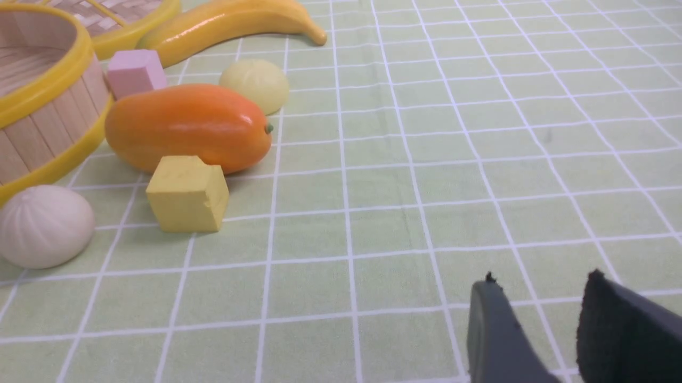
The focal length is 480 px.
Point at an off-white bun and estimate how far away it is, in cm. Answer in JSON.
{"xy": [45, 225], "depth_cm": 27.3}
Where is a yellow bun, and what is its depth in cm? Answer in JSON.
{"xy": [256, 85], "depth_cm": 37.8}
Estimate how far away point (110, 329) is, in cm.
25.4
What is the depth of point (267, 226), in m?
0.304
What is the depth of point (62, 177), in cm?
34.9
